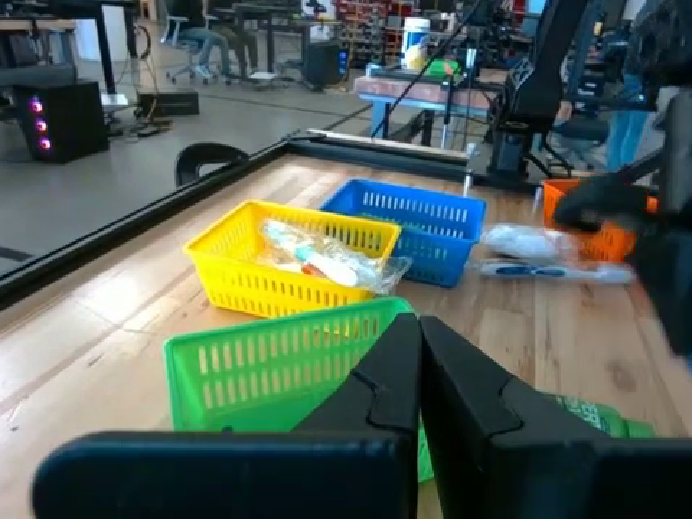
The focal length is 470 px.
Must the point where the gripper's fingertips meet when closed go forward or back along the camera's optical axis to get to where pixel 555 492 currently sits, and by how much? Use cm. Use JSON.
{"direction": "back", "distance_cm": 6.8}

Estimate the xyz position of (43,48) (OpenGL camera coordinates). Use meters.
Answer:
(-2.199, 1.542, -3.531)

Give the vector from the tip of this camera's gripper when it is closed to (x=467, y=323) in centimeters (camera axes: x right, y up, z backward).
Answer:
(8.9, -3.5, -28.8)

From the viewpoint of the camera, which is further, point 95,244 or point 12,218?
point 12,218

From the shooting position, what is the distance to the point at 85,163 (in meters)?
3.039

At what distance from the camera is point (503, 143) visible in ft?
2.279

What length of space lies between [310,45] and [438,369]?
4804mm

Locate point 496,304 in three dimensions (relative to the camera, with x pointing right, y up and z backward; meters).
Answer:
(0.140, -0.042, -0.424)

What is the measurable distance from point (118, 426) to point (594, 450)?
30.9cm

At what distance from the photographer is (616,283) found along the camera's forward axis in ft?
1.540

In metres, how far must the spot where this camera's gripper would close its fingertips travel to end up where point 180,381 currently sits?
0.190

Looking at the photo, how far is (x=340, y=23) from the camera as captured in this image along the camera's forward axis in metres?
4.358

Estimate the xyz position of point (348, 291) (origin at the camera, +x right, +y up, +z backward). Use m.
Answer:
(0.002, -0.023, -0.327)

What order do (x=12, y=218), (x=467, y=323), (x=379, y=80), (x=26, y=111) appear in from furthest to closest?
(x=26, y=111) > (x=12, y=218) > (x=379, y=80) > (x=467, y=323)

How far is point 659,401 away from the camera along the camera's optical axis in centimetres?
32.1

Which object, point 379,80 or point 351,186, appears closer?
point 351,186

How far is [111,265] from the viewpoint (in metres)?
0.452

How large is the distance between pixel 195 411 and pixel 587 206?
0.930ft

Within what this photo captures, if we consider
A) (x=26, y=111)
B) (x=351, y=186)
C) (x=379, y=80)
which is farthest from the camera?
(x=26, y=111)

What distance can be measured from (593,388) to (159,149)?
11.515 feet

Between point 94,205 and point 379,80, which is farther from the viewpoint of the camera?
point 94,205

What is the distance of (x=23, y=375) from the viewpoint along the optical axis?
12.67 inches

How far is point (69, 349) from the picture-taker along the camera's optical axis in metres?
0.347

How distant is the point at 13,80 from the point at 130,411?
11.611ft

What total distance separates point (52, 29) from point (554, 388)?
422.2 centimetres

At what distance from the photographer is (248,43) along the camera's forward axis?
458.5 centimetres

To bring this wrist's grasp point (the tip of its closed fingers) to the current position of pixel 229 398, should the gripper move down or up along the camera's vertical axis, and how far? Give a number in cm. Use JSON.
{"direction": "down", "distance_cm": 6.6}
